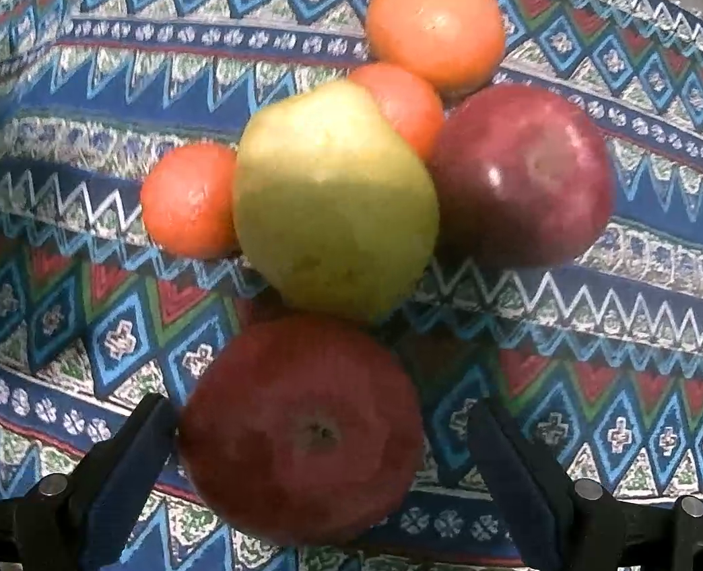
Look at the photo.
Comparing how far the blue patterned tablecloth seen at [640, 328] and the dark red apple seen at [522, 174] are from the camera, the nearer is the dark red apple.
